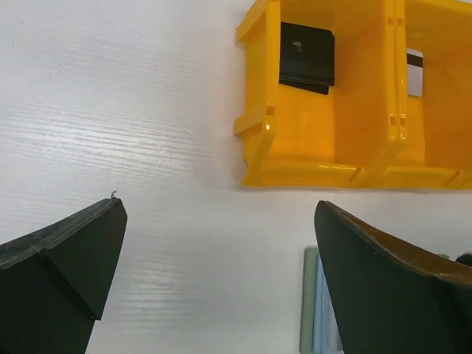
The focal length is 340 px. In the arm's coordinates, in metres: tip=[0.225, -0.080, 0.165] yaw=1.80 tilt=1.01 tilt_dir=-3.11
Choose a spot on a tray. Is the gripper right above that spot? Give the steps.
Tray: pixel (300, 148)
Where the gripper would land: (172, 203)
Gap right in the image ≈ 0.126 m
Gap up in the image ≈ 0.054 m
Image right, in the arm's axes = (cos(yaw), sin(yaw)) = (cos(1.80), sin(1.80)) = (-0.227, 0.974)
Image up, in the arm's axes = (-sin(yaw), cos(yaw)) = (-0.974, -0.227)
Move = gap right * image right + gap up * image up = 0.126 * (-0.227, 0.974) + 0.054 * (-0.974, -0.227) = (-0.081, 0.110) m
New position = tip + move = (0.225, -0.080) + (-0.081, 0.110) = (0.144, 0.030) m
Length of the move = sqrt((-0.081)^2 + 0.110^2) = 0.137 m
Lined up (within 0.02 m)? 0.137 >= 0.02, so no
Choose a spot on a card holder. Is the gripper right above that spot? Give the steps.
Card holder: pixel (312, 299)
Where the gripper would land: (172, 203)
Gap right in the image ≈ 0.139 m
Gap up in the image ≈ -0.093 m
Image right, in the arm's axes = (cos(yaw), sin(yaw)) = (cos(1.80), sin(1.80)) = (-0.227, 0.974)
Image up, in the arm's axes = (-sin(yaw), cos(yaw)) = (-0.974, -0.227)
Move = gap right * image right + gap up * image up = 0.139 * (-0.227, 0.974) + (-0.093) * (-0.974, -0.227) = (0.059, 0.156) m
New position = tip + move = (0.225, -0.080) + (0.059, 0.156) = (0.284, 0.076) m
Length of the move = sqrt(0.059^2 + 0.156^2) = 0.167 m
Lined up (within 0.02 m)? 0.167 >= 0.02, so no
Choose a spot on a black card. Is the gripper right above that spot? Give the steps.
Black card: pixel (307, 54)
Where the gripper would land: (172, 203)
Gap right in the image ≈ 0.130 m
Gap up in the image ≈ 0.148 m
Image right, in the arm's axes = (cos(yaw), sin(yaw)) = (cos(1.80), sin(1.80)) = (-0.227, 0.974)
Image up, in the arm's axes = (-sin(yaw), cos(yaw)) = (-0.974, -0.227)
Move = gap right * image right + gap up * image up = 0.130 * (-0.227, 0.974) + 0.148 * (-0.974, -0.227) = (-0.174, 0.093) m
New position = tip + move = (0.225, -0.080) + (-0.174, 0.093) = (0.051, 0.013) m
Length of the move = sqrt((-0.174)^2 + 0.093^2) = 0.197 m
Lined up (within 0.02 m)? 0.197 >= 0.02, so no
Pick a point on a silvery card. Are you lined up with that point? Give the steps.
Silvery card: pixel (415, 73)
Where the gripper would land: (172, 203)
Gap right in the image ≈ 0.276 m
Gap up in the image ≈ 0.150 m
Image right, in the arm's axes = (cos(yaw), sin(yaw)) = (cos(1.80), sin(1.80)) = (-0.227, 0.974)
Image up, in the arm's axes = (-sin(yaw), cos(yaw)) = (-0.974, -0.227)
Move = gap right * image right + gap up * image up = 0.276 * (-0.227, 0.974) + 0.150 * (-0.974, -0.227) = (-0.209, 0.235) m
New position = tip + move = (0.225, -0.080) + (-0.209, 0.235) = (0.016, 0.155) m
Length of the move = sqrt((-0.209)^2 + 0.235^2) = 0.314 m
Lined up (within 0.02 m)? 0.314 >= 0.02, so no
